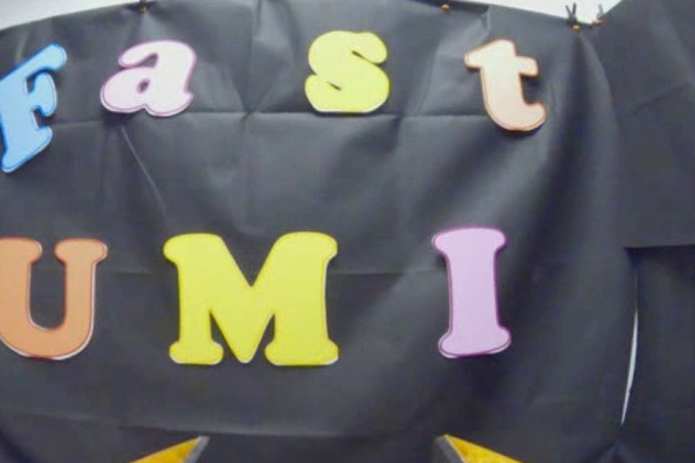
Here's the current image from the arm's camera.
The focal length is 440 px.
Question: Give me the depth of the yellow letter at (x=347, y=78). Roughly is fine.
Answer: roughly 946mm

